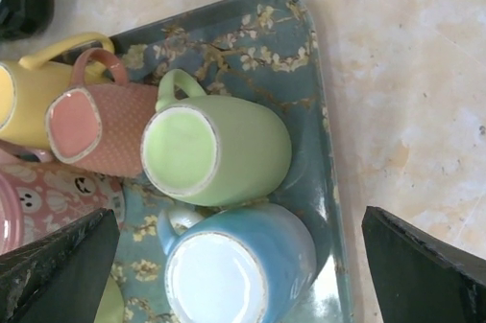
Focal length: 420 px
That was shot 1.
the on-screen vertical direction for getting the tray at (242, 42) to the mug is down
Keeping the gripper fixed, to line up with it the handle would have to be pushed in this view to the right.
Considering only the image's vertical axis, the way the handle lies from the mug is up.
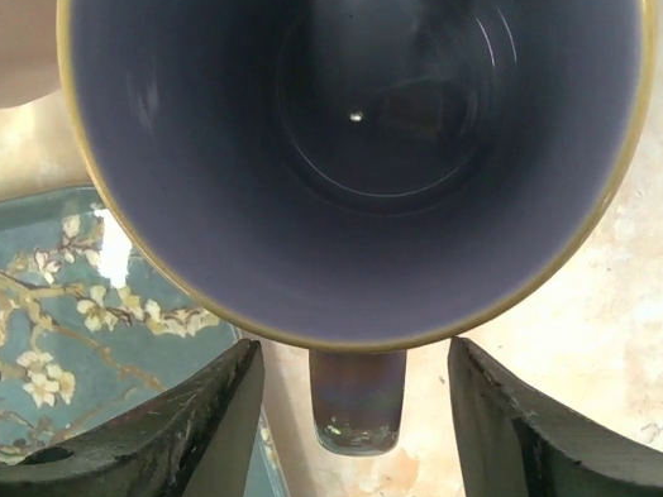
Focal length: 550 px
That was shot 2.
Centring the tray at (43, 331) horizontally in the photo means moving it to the right.
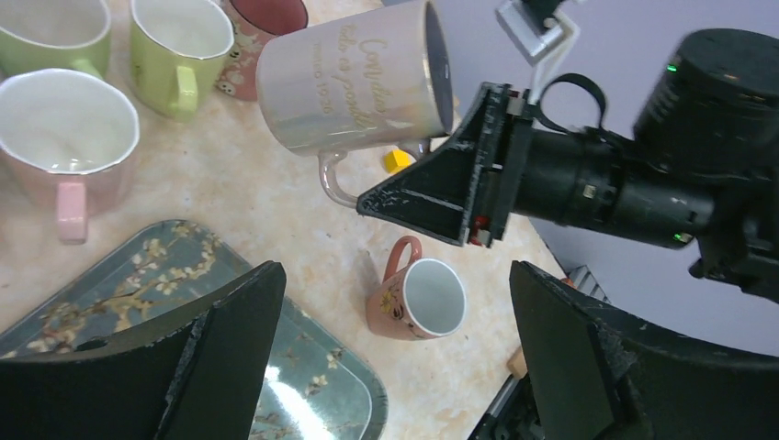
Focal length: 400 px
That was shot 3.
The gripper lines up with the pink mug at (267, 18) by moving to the left.
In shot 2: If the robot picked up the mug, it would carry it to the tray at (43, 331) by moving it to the left in the frame.
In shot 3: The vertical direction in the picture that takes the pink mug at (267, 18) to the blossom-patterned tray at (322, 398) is down.
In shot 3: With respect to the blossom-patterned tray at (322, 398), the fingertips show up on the right side of the frame.
